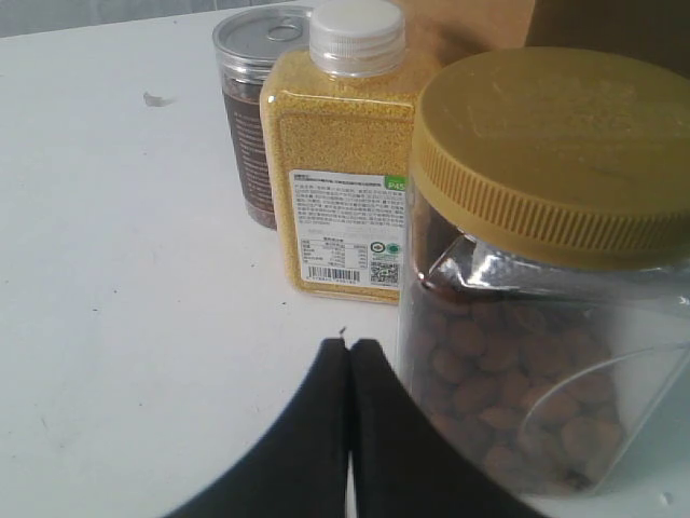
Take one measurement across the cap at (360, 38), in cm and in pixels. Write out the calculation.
Physical span ≈ 3.9 cm
Edge pixels: (309, 38), (404, 38)
Span in the image = 404 - 309 = 95 px
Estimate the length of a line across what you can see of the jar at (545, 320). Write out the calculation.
Physical span ≈ 17.6 cm
Edge pixels: (535, 493), (561, 48)
Span in the image = sqrt((561 - 535)^2 + (493 - 48)^2) = 446 px
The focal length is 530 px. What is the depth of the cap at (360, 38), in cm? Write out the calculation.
Depth = focal length * physical span / span in the image = 530 * 3.9 / 95 = 21.8 cm
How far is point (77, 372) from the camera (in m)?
0.28
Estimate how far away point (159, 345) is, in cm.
28.8
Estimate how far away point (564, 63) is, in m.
0.18
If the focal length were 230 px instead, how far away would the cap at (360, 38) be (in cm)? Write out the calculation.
Depth = focal length * physical span / span in the image = 230 * 3.9 / 95 = 9.4 cm
